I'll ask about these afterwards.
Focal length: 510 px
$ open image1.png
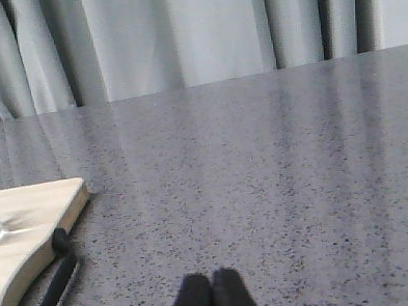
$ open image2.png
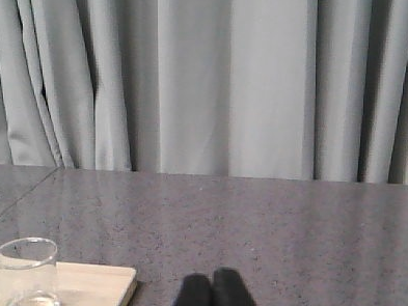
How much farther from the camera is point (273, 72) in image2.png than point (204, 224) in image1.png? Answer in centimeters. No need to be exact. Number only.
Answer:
42
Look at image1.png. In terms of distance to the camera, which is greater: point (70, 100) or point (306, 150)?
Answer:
point (70, 100)
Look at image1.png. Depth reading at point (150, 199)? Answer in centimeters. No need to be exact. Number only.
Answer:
40
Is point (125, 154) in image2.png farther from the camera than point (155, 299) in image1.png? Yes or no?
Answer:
yes
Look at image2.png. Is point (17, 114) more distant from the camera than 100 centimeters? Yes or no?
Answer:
no
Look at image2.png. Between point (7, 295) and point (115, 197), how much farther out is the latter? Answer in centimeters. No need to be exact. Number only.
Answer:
32
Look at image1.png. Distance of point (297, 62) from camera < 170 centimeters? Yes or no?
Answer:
yes
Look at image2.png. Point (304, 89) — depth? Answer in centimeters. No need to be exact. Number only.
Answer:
75
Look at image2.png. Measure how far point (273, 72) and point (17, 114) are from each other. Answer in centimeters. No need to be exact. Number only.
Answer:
41
